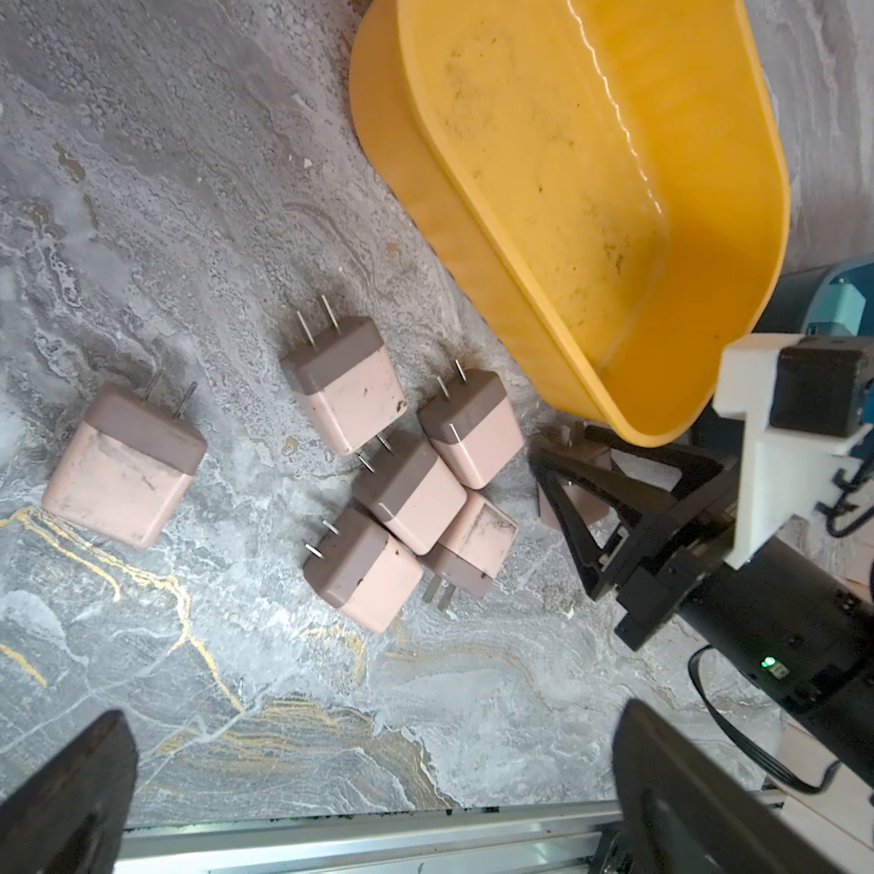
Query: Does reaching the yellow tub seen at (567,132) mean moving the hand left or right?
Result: Right
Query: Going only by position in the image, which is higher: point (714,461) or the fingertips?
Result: Point (714,461)
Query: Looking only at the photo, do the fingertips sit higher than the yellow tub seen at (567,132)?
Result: No
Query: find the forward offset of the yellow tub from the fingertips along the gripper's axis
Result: 23.9 centimetres
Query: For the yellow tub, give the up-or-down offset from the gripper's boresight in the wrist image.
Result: 11.0 centimetres up
